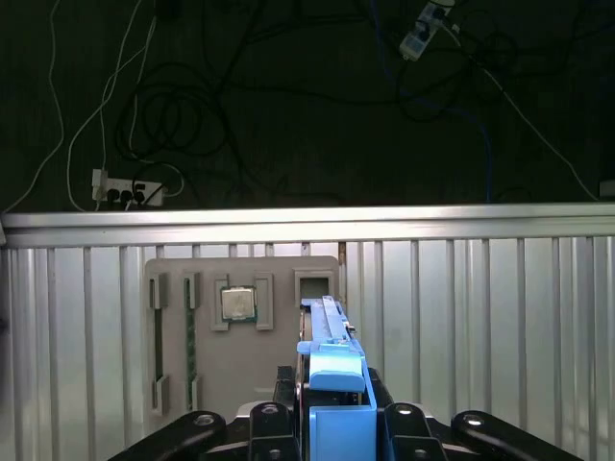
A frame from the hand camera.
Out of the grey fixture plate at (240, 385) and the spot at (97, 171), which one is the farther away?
The spot at (97, 171) is further away.
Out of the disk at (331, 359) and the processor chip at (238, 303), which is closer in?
The disk is closer.
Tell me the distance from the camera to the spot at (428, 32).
125.1 centimetres or so.
